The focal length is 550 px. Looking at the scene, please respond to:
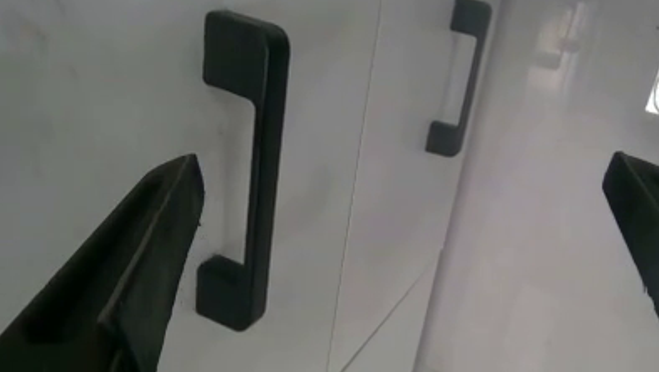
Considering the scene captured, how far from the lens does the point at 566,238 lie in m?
0.516

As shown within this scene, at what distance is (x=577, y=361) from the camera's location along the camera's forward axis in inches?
21.03

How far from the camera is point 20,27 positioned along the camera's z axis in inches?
4.22

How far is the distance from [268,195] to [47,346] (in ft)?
0.297

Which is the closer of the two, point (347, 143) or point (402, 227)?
point (347, 143)

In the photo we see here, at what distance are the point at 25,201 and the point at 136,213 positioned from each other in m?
0.033

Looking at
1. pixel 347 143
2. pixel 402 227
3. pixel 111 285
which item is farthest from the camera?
pixel 402 227

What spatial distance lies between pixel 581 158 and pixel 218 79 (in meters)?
0.431

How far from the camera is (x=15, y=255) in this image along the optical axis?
4.74 inches

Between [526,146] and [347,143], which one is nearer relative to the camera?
[347,143]

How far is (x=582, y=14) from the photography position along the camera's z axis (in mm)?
464

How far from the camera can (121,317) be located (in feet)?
0.273

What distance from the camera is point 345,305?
300 millimetres

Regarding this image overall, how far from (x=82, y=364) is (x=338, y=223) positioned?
18.9 centimetres

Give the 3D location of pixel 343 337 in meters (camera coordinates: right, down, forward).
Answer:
(0.007, 0.087, 0.312)

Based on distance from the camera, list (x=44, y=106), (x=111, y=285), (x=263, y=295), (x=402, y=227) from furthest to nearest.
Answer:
(x=402, y=227) → (x=263, y=295) → (x=44, y=106) → (x=111, y=285)

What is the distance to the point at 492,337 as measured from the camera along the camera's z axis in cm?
57.9

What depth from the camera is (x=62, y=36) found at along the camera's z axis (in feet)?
0.377

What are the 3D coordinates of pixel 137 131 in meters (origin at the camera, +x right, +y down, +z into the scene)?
(-0.048, -0.013, 0.138)

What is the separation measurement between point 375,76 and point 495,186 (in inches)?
13.35

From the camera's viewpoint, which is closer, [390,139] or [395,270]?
[390,139]

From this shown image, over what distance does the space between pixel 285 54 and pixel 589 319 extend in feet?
1.600

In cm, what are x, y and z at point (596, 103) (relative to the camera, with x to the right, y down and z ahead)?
(23.9, -7.5, 47.5)
